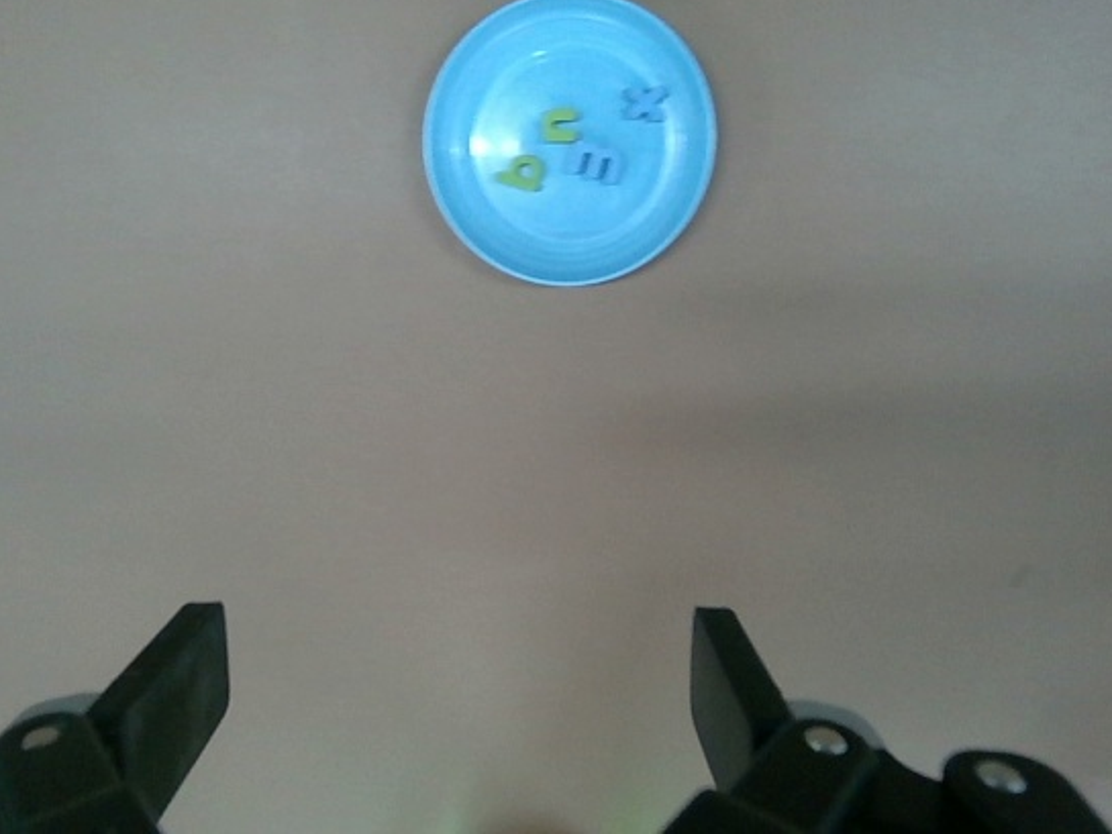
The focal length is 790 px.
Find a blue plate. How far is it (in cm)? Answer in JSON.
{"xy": [564, 239], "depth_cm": 57.4}
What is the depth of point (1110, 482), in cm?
58.8
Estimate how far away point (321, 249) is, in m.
0.594
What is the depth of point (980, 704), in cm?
62.5
